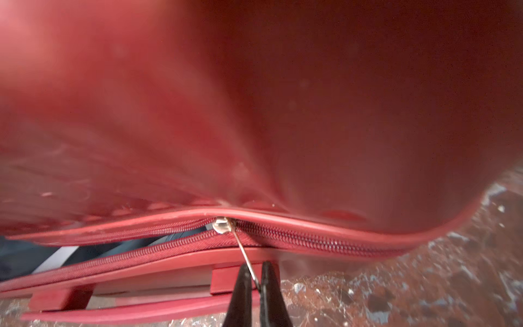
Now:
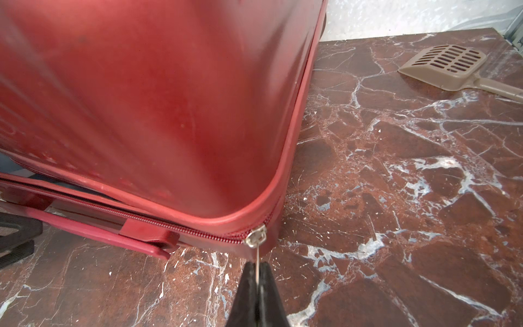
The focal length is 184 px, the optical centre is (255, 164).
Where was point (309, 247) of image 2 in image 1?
out of view
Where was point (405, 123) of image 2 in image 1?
out of view
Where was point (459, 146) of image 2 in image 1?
out of view
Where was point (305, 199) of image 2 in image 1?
[352, 292]
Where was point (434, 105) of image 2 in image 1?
out of view
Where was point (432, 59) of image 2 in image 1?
out of view
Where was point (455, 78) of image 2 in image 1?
out of view
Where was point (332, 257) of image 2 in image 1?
out of view
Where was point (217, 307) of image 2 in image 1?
out of view
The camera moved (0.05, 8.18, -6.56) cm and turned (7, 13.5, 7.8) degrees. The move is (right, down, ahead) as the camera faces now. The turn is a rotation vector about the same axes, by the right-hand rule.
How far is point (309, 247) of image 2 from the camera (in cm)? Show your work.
In image 1: out of view, so can't triangulate
Depth by eye ~ 21.3 cm
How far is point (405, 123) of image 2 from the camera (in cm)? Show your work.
In image 1: out of view, so can't triangulate
Depth by eye ~ 28.3 cm
